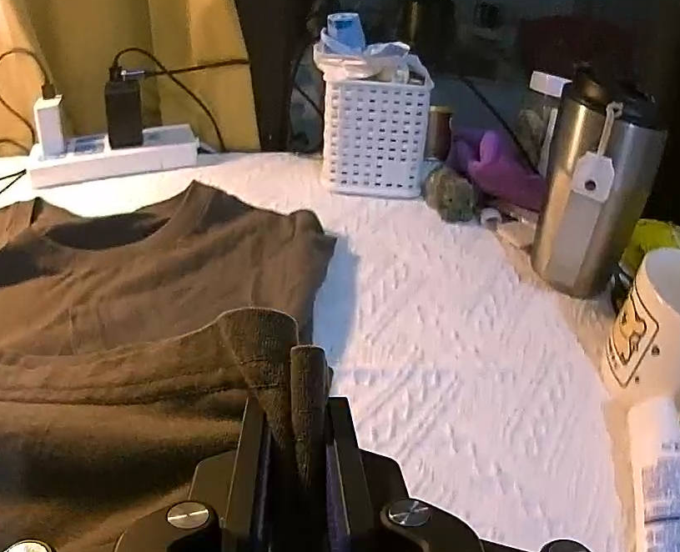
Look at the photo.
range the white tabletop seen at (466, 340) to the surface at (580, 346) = 8.7 centimeters
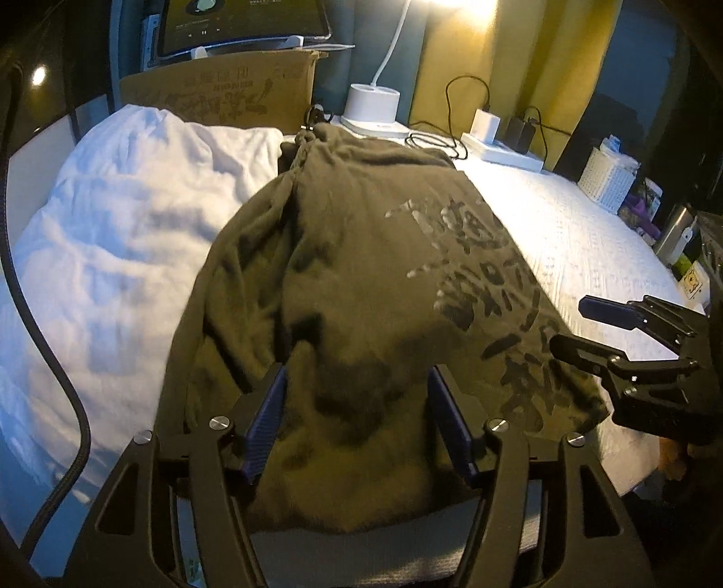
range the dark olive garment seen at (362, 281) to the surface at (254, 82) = 31.6 centimeters
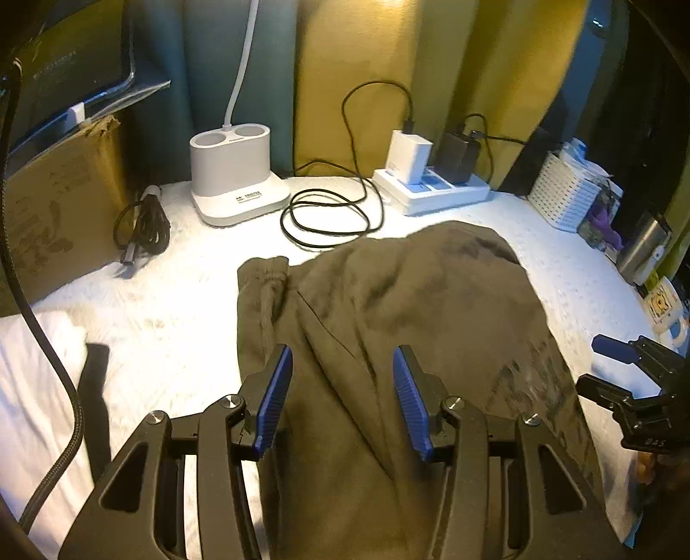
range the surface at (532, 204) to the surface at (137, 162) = 64.1 centimeters
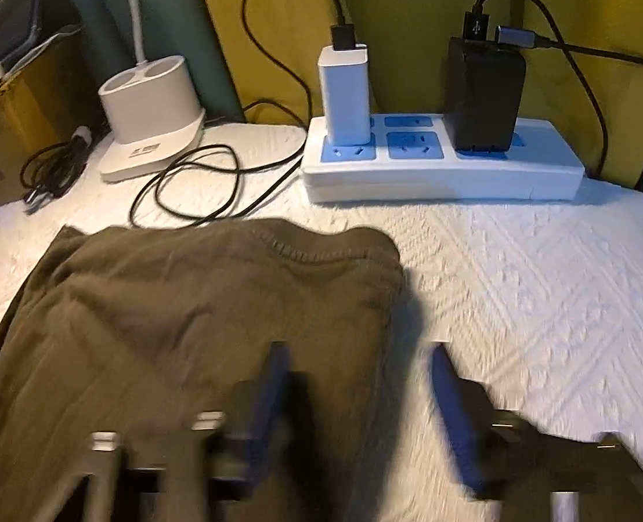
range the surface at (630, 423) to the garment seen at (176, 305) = 22.3 centimeters
